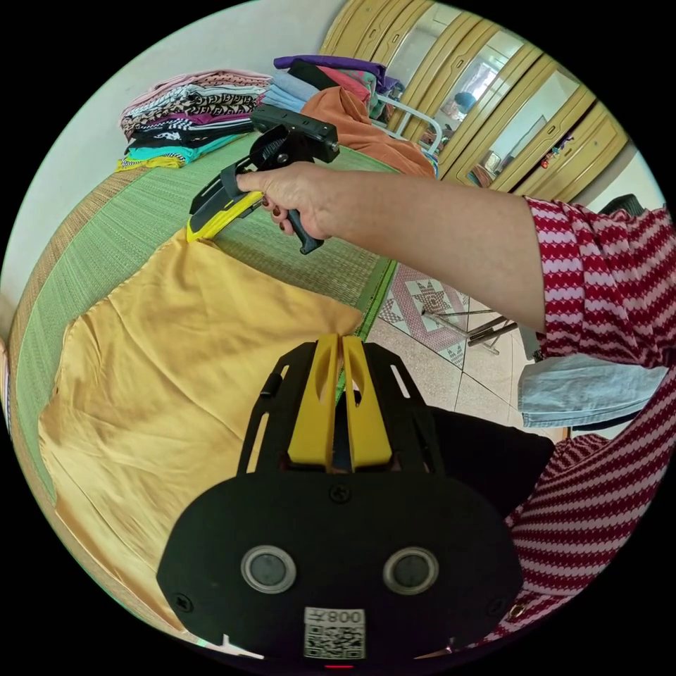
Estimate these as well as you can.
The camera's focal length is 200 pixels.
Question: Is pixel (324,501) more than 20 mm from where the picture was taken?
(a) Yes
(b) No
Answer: (a)

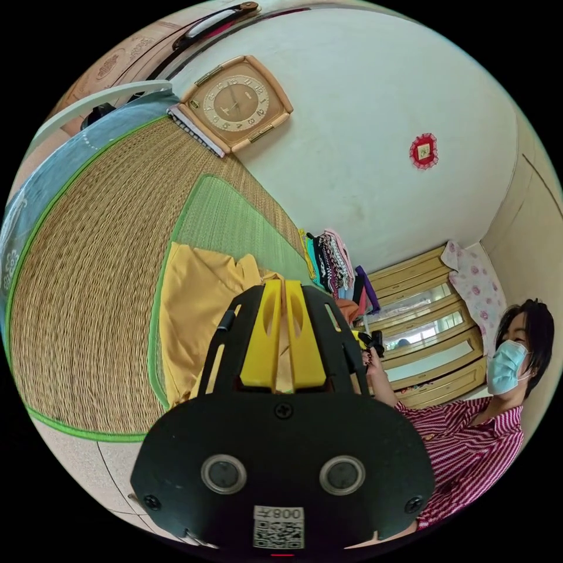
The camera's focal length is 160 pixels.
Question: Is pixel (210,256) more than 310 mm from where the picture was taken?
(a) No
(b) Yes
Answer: (b)

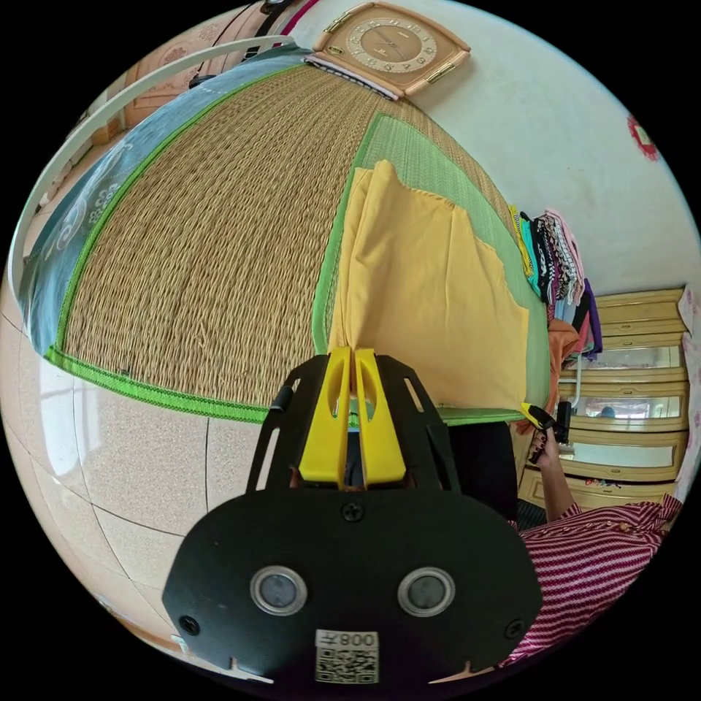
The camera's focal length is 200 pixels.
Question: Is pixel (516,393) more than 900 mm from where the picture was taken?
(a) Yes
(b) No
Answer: (b)

